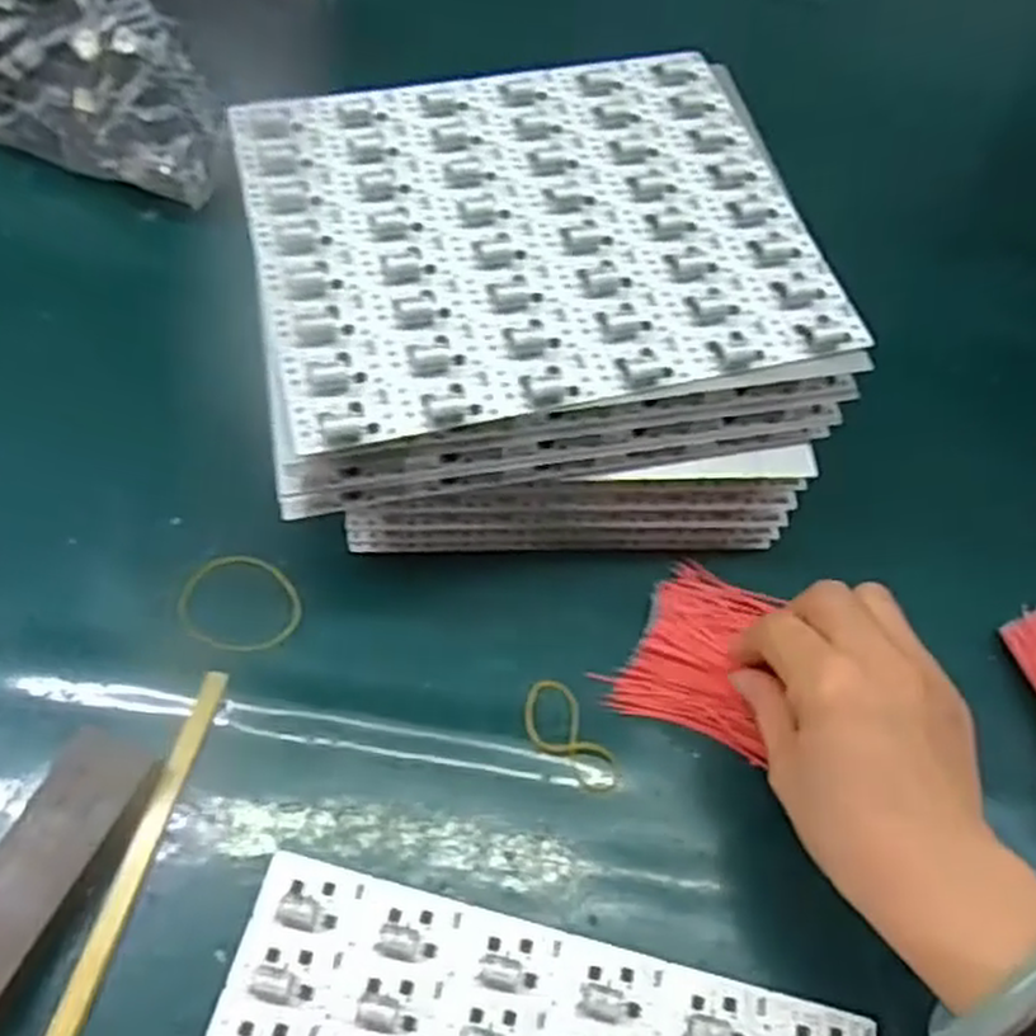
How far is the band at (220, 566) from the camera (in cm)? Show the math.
Endpoints: (177, 604), (302, 604)
True size: about 5.7 cm
Apparent size = 302 - 177 = 125 px
Focal length: about 960 px
Distance = focal length * true size / apparent size = 960 * 5.7 / 125 = 43.8 cm
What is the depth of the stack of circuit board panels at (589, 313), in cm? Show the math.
Endpoints: (267, 407), (867, 329)
True size: about 29.2 cm
Apparent size = sqrt((867 - 267)^2 + (407 - 329)^2) = 605 px
Distance = focal length * true size / apparent size = 960 * 29.2 / 605 = 46.3 cm
